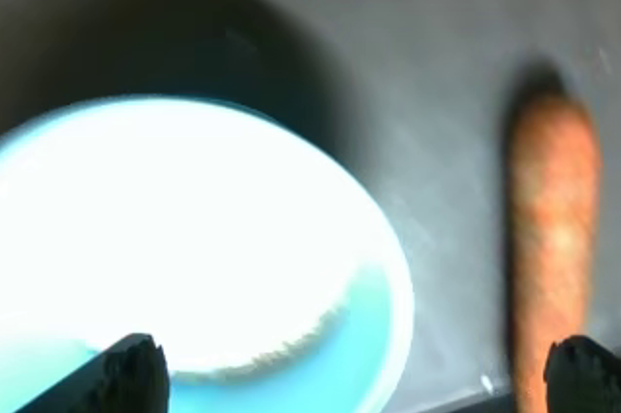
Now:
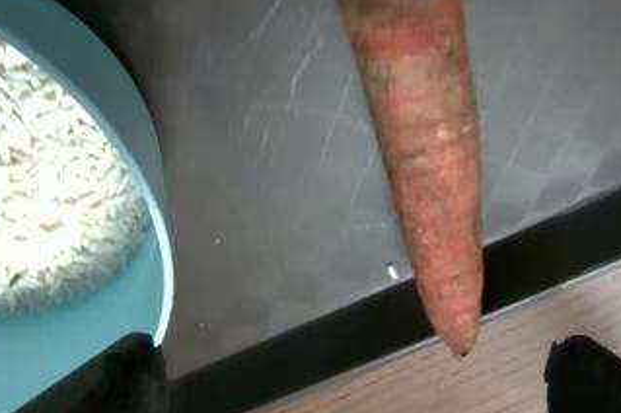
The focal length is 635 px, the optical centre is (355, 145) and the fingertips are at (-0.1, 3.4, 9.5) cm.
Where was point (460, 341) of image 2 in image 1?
out of view
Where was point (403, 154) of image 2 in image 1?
[540, 290]
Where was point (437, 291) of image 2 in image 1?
[536, 395]
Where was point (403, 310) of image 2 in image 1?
out of view
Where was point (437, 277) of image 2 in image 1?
[538, 384]
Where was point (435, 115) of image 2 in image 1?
[568, 266]
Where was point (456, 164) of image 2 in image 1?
[573, 302]
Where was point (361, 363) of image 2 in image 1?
out of view
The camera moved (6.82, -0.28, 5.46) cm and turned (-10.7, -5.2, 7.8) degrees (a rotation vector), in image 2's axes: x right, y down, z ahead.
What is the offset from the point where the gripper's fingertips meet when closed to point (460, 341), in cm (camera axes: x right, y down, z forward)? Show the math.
Match in image 1: out of view, so can't triangulate
Estimated depth: about 17.1 cm
Right of the camera = (x - centre x) * depth / focal length = (460 - 355) * 17.1 / 635 = 2.8 cm
Down from the camera = (y - centre y) * depth / focal length = (341 - 145) * 17.1 / 635 = 5.3 cm
Offset = (right, down, depth) - fingertips = (2.8, 5.3, 17.1) - (-0.1, 3.4, 9.5) = (2.9, 1.9, 7.6) cm
Would closing now pinch that exact spot? no
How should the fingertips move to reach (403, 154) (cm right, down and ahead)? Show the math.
Match in image 1: (540, 290)
Lens distortion: small
With the camera's turn undone = (540, 290) rotated by (10.7, 5.2, -7.8) degrees = (610, 141)
Shift in x = 610 - 403 = 207 px
Pixels from centre = 610 - 355 = 255 px
Depth = (focal length * move right - pixels from centre * move ahead) / shift = (635 * 6.82 - 255 * 5.46) / 207 = (4330.7 - 1392.3) / 207 = 2938.4 / 207 = 14.2 cm
Right of the camera = (x - centre x) * depth / focal length = (403 - 355) * 14.2 / 635 = 1.1 cm
Down from the camera = (y - centre y) * depth / focal length = (154 - 145) * 14.2 / 635 = 0.2 cm
Offset = (right, down, depth) - fingertips = (1.1, 0.2, 14.2) - (-0.1, 3.4, 9.5) = (1.2, -3.2, 4.7) cm
Would closing now pinch that exact spot? no
